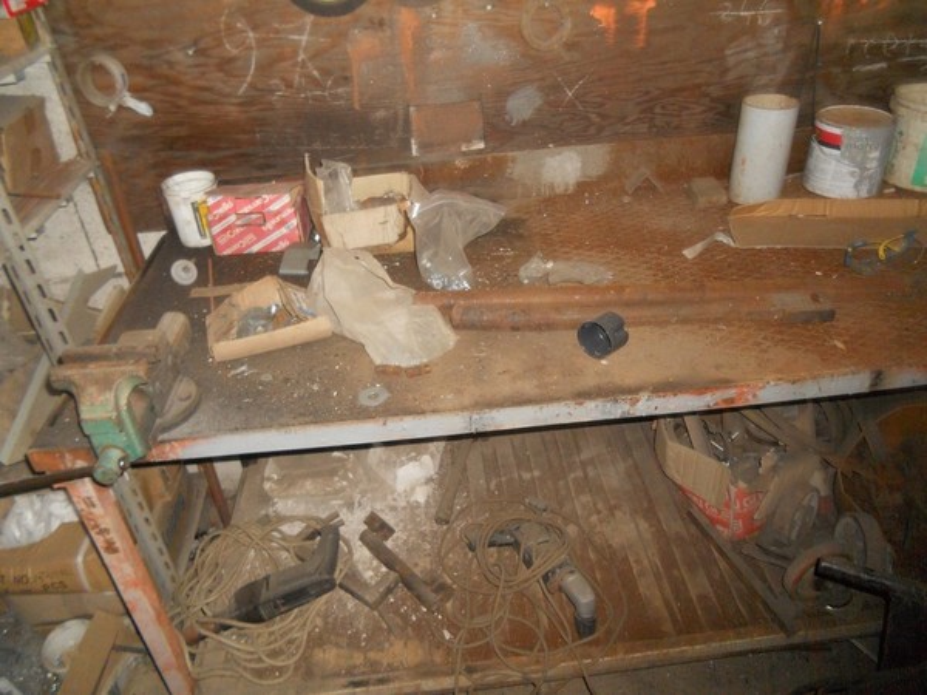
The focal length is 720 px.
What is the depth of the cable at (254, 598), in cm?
156.1
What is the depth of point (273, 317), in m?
1.228
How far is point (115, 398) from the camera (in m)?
0.910
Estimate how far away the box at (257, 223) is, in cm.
155.2
